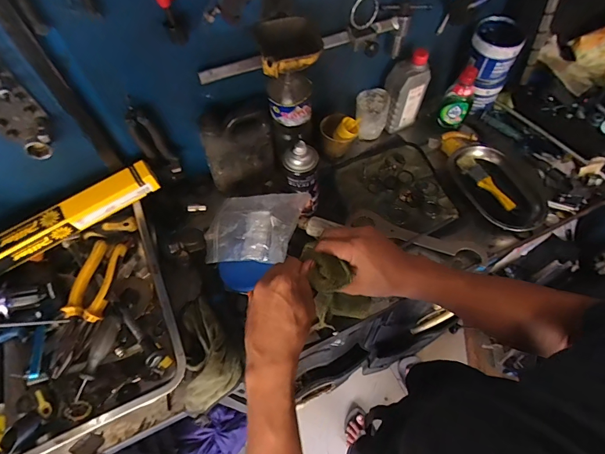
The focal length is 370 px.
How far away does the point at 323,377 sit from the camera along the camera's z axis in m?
0.860

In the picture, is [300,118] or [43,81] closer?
[43,81]

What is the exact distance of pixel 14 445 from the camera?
19.38 inches

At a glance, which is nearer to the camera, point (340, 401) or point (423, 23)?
point (423, 23)

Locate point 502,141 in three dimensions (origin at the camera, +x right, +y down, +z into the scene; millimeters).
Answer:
(457, -194, 829)

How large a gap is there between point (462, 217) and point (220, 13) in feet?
1.796

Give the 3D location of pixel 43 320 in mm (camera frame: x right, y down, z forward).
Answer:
(-405, 147, 580)

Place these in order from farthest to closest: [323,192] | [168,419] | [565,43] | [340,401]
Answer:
1. [340,401]
2. [565,43]
3. [323,192]
4. [168,419]

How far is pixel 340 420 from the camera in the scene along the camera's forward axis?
50.94 inches

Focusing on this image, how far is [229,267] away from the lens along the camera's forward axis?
0.667 meters

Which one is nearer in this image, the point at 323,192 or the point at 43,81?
the point at 43,81

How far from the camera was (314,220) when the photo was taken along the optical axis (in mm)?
701

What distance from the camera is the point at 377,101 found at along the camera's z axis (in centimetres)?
80.5

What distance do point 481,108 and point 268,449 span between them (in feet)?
2.775

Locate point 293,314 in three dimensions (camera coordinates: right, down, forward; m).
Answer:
(-0.010, 0.094, 0.390)

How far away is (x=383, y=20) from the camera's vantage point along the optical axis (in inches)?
26.00

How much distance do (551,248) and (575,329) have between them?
0.958 meters

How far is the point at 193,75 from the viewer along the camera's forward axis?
1.992ft

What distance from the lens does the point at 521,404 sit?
0.261 metres

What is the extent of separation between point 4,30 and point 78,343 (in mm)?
420

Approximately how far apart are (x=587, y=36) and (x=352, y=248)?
843 mm

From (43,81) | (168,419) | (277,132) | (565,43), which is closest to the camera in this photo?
(43,81)

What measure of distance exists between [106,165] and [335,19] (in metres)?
0.467
